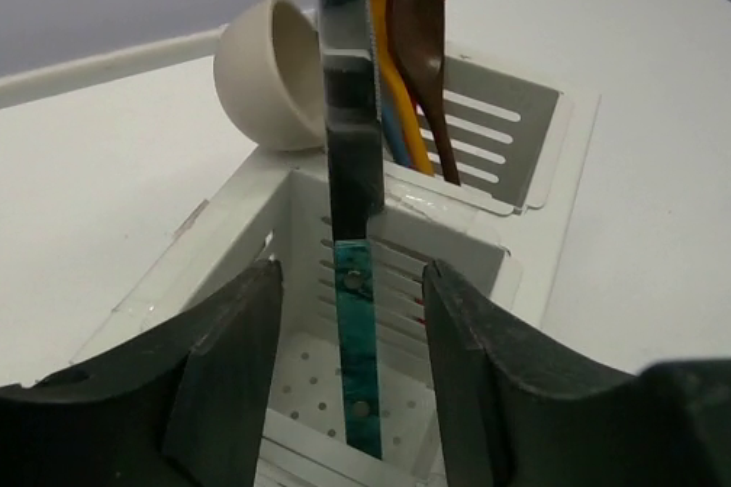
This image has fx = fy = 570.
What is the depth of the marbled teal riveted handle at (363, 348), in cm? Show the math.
Real size ≈ 1.1 cm
Opposite edges: (339, 350), (377, 348)
Size in pixels = sqrt((377 - 339)^2 + (350 - 348)^2) = 38 px
Depth = focal length * real size / size in pixels = 570 * 1.1 / 38 = 16.5 cm
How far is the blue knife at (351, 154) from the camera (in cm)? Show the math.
Real size ≈ 1.4 cm
Opposite edges: (327, 156), (381, 152)
Size in pixels = sqrt((381 - 327)^2 + (156 - 152)^2) = 54 px
Depth = focal length * real size / size in pixels = 570 * 1.4 / 54 = 14.8 cm
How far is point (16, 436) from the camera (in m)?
0.046
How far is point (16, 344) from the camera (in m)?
0.268
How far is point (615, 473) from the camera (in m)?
0.043
